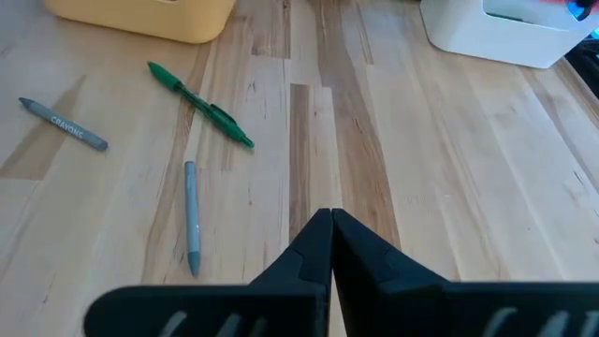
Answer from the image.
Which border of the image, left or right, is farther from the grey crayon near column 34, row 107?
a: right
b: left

a

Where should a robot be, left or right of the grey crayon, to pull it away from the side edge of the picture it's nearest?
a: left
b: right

b

